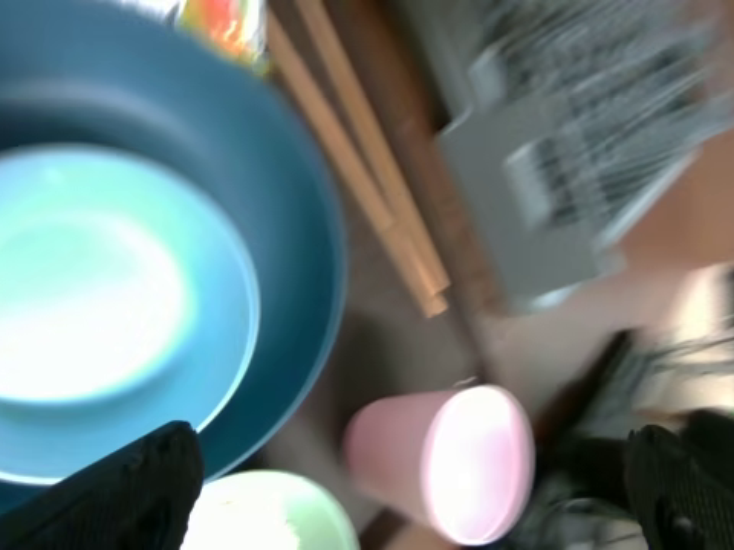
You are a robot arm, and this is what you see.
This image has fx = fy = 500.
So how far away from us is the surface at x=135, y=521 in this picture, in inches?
3.1 inches

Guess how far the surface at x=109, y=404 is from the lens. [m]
0.225 metres

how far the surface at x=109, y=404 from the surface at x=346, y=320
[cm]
13.5 centimetres

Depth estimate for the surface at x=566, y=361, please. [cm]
46.1 centimetres

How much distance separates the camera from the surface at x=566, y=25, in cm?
50.8 centimetres

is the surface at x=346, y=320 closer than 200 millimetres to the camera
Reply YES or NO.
NO

